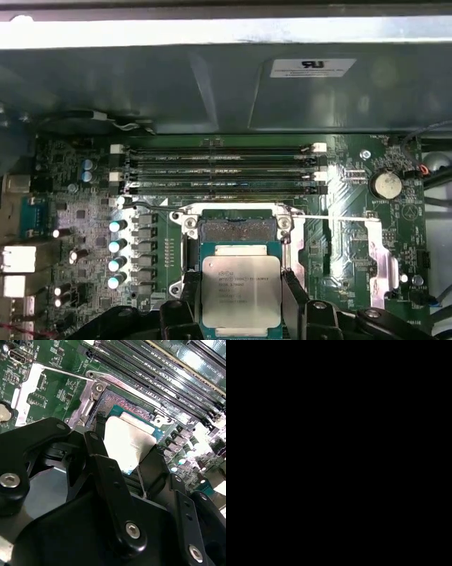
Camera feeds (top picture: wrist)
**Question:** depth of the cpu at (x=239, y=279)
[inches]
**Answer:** about 6.0 in

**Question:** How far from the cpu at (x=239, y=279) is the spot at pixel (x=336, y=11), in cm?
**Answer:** about 12.9 cm

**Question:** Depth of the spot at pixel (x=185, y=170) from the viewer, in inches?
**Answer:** about 8.5 in

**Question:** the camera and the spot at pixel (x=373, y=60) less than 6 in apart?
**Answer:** yep

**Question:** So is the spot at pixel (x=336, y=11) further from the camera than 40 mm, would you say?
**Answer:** yep

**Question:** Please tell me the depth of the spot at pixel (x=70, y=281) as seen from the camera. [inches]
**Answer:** about 8.4 in

